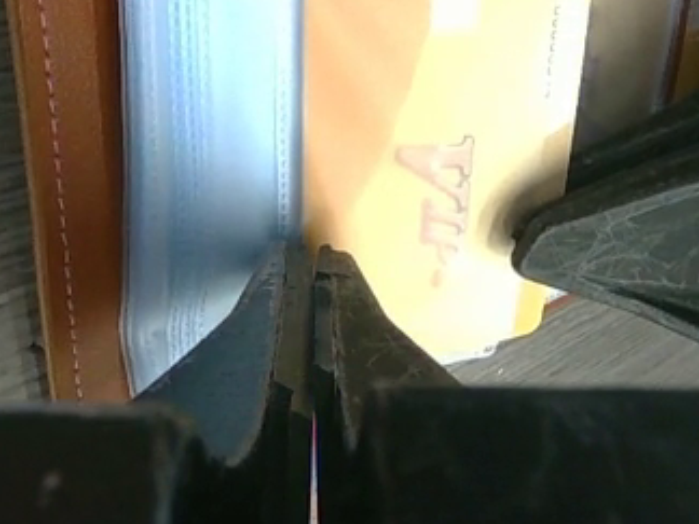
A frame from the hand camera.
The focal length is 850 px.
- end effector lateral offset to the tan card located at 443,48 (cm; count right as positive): 2.3
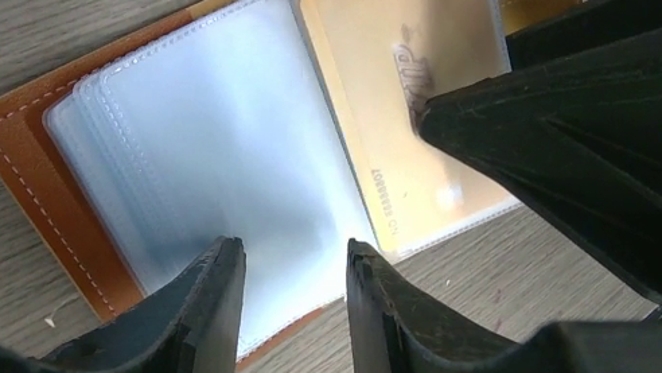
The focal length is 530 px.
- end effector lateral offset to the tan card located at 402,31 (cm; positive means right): 3.3
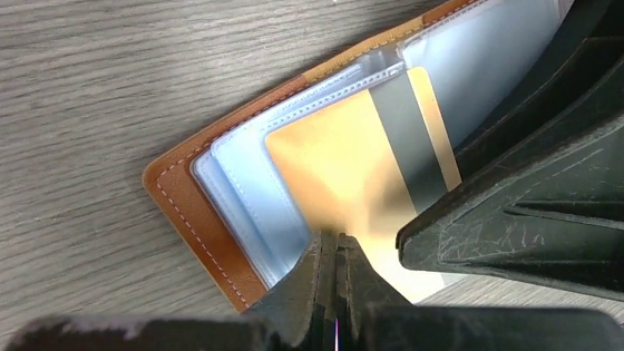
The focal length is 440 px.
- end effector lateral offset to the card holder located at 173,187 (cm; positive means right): -4.6
